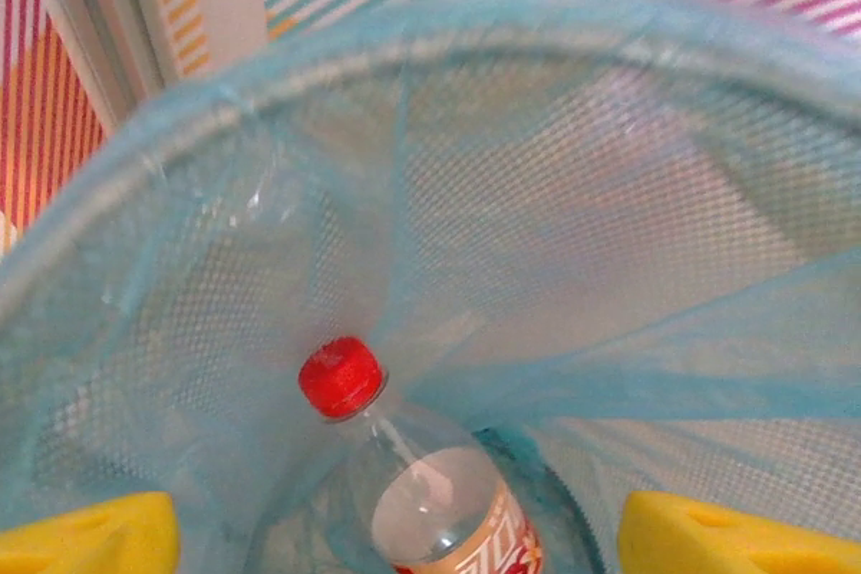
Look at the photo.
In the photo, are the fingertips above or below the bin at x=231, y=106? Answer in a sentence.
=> In the photo, the fingertips are below the bin at x=231, y=106.
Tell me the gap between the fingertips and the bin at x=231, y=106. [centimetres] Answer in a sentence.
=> From the fingertips, the distance to the bin at x=231, y=106 comes to 8.6 cm.
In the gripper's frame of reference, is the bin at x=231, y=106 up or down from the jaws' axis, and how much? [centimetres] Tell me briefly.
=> Move the gripper 5.9 cm up.
